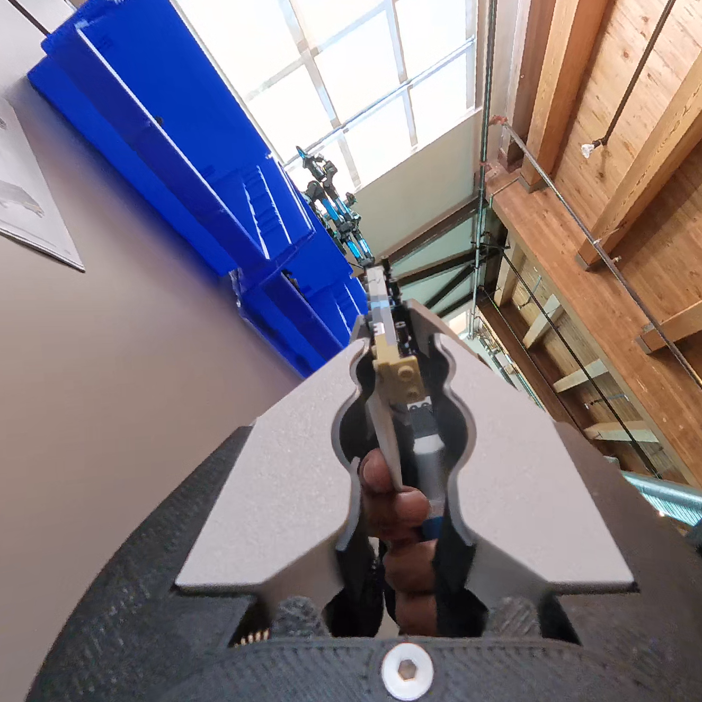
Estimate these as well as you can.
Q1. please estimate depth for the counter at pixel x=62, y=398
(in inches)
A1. 7 inches.

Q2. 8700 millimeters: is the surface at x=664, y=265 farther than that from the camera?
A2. No.

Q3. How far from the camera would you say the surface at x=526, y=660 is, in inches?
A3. 2 inches.

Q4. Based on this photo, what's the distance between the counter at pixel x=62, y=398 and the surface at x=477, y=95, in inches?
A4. 201 inches.

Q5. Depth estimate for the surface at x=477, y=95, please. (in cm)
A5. 437 centimeters.

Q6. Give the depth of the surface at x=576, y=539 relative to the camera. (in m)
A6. 0.06 meters.

